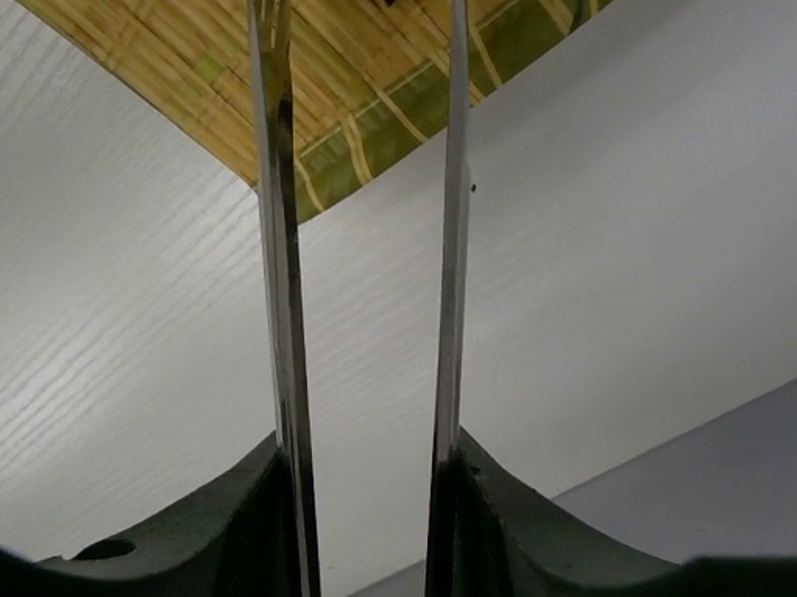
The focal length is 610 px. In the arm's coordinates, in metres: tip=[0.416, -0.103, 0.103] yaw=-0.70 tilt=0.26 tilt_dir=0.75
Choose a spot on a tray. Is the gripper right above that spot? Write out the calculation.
Tray: at (336, 80)
Going straight down, the gripper lands at: (362, 266)
Error right in the picture ≈ -0.007 m
Error up in the picture ≈ 0.069 m
Picture right, in the arm's axes = (cos(yaw), sin(yaw)) = (cos(-0.70), sin(-0.70)) = (0.765, -0.644)
Picture up, in the arm's axes = (-sin(yaw), cos(yaw)) = (0.644, 0.765)
Move = error right × picture right + error up × picture up = -0.007 × (0.765, -0.644) + 0.069 × (0.644, 0.765) = (0.039, 0.057) m
Goal = tip + move = (0.416, -0.103) + (0.039, 0.057) = (0.455, -0.046) m
Distance to move = √(0.039² + 0.057²) = 0.069 m
Lined up (within 0.02 m)? 0.069 ≥ 0.02, so no
